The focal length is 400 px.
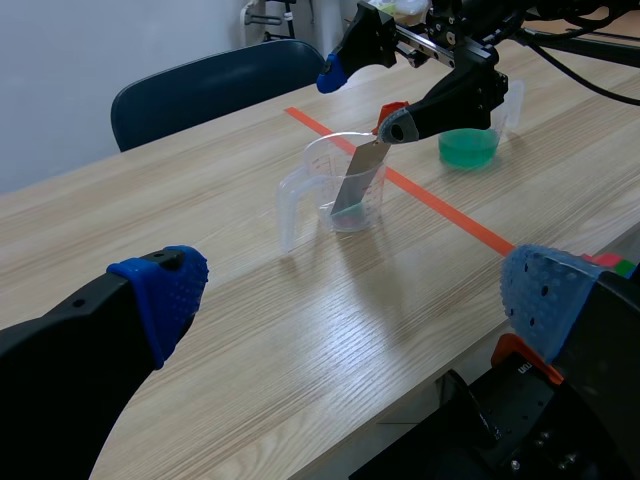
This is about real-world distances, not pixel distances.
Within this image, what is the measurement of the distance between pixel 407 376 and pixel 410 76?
0.634 metres

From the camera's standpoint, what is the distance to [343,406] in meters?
0.304

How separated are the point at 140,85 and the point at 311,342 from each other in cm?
58.5

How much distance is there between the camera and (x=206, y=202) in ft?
1.721

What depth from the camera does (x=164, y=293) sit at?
0.093m

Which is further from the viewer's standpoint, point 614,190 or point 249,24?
point 249,24

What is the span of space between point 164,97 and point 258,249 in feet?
1.406

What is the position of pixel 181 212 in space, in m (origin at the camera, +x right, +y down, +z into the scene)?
(-0.186, -0.047, 0.514)

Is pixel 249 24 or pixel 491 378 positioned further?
pixel 249 24

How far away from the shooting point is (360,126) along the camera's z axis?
2.077 feet

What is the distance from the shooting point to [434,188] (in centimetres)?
49.2

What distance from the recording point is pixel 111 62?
1.093 meters

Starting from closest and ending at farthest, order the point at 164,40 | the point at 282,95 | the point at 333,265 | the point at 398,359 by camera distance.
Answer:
the point at 398,359
the point at 333,265
the point at 282,95
the point at 164,40

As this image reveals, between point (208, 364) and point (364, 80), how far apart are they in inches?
24.94

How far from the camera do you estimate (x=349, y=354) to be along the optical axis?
1.104ft

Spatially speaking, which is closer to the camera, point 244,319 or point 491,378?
point 244,319

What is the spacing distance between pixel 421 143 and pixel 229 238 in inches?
12.21

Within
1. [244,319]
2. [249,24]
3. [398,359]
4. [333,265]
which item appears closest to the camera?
[398,359]

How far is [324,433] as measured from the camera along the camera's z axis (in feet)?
0.956

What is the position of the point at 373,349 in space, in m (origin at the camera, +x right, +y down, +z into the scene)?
(0.043, 0.087, 0.337)

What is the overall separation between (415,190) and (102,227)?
1.329ft

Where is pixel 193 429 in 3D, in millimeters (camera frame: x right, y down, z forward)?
(-101, 142, 304)

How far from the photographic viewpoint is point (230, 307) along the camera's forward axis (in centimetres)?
38.9
